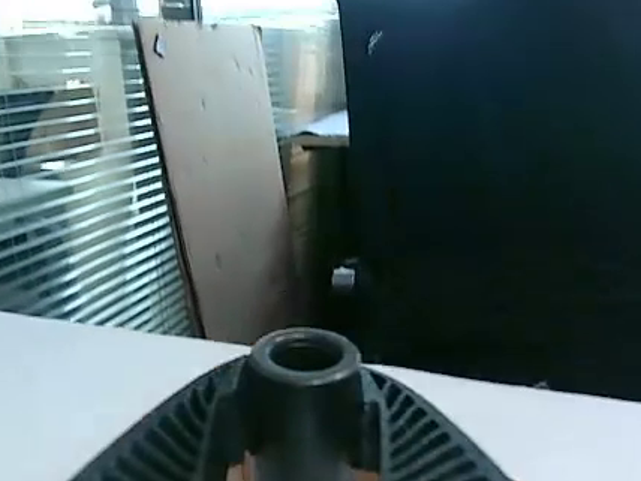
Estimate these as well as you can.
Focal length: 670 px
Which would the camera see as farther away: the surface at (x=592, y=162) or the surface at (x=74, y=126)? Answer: The surface at (x=74, y=126).
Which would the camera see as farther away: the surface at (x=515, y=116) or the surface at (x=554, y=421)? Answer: The surface at (x=515, y=116).
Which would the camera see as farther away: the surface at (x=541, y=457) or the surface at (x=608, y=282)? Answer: The surface at (x=608, y=282).
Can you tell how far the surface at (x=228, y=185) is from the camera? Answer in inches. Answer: 42.2 inches.
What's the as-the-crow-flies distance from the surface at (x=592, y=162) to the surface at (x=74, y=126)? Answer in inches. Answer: 32.8 inches.
